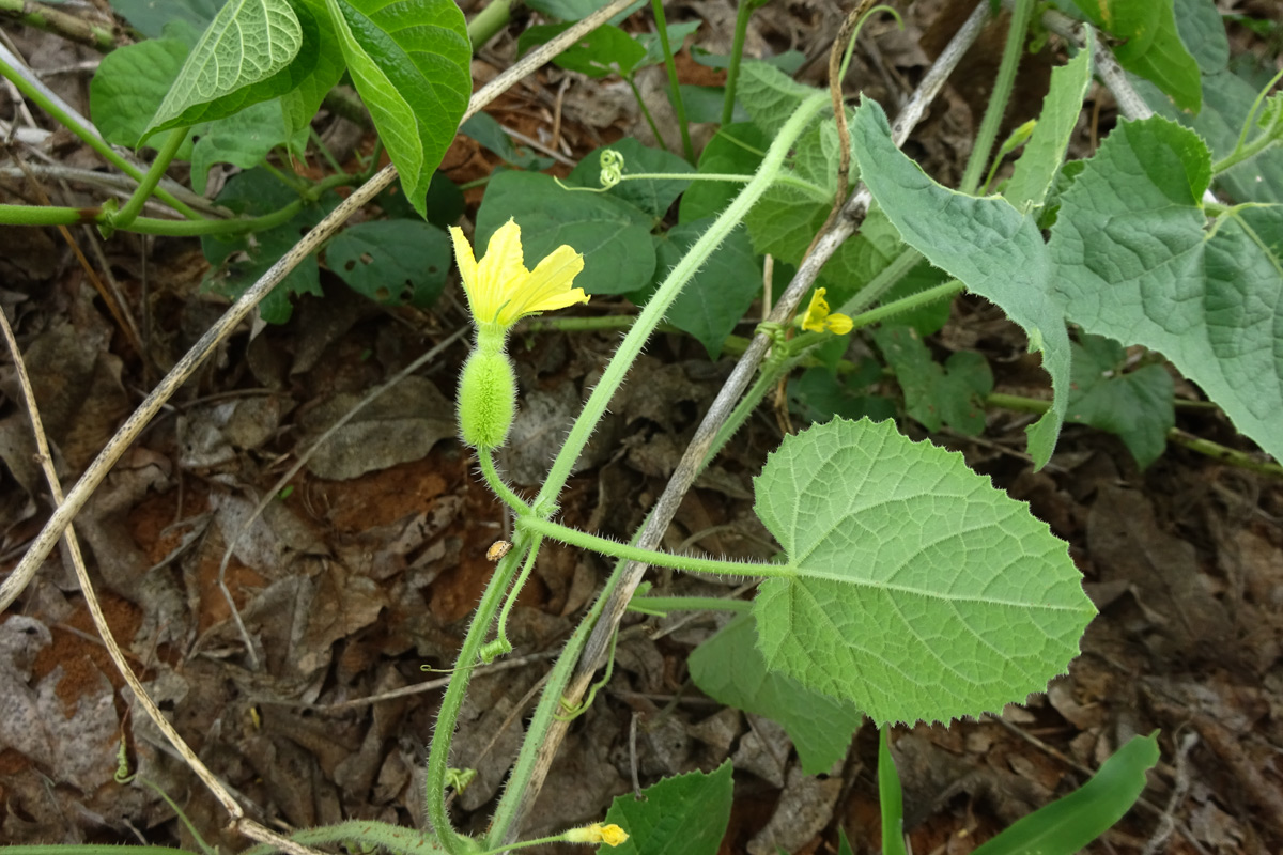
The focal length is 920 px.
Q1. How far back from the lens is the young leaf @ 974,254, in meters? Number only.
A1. 0.154

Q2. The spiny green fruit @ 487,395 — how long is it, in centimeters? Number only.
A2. 1.9

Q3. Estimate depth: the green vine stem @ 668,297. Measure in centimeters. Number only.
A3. 17.0

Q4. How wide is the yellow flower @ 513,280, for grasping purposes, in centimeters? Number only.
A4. 2.0

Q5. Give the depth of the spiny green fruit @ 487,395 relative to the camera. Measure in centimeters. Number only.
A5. 14.9

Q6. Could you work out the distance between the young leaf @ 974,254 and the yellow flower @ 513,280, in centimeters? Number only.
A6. 7.7

